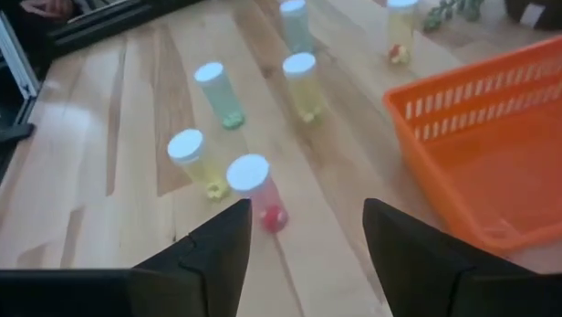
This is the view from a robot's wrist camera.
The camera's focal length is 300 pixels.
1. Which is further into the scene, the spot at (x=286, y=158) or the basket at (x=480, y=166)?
the spot at (x=286, y=158)
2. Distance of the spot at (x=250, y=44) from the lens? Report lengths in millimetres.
approximately 390 mm
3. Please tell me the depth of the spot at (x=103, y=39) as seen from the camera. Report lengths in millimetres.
approximately 522 mm
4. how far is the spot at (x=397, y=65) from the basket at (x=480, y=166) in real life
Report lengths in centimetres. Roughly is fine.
approximately 13 cm
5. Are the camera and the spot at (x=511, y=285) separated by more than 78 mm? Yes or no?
no
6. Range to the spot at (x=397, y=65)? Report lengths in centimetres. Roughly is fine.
approximately 30 cm
